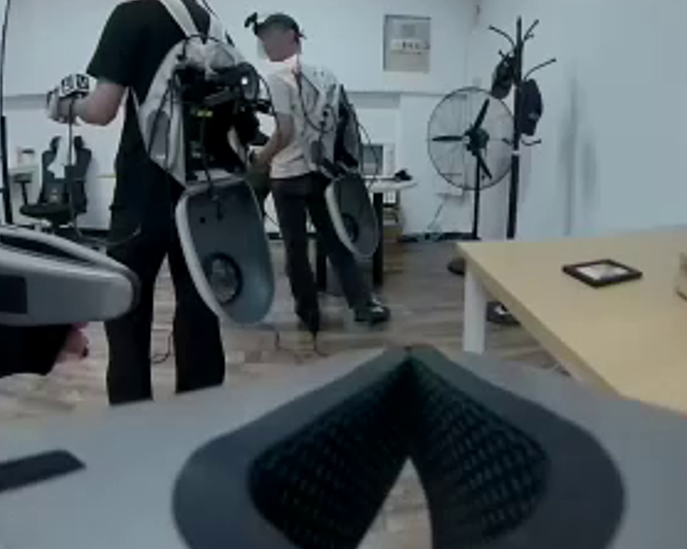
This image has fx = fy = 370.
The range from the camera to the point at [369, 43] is 2.88 m.
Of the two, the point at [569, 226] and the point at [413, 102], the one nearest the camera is the point at [569, 226].
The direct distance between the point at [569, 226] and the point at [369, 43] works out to 2.34 m.
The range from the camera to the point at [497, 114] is 2.30 m.
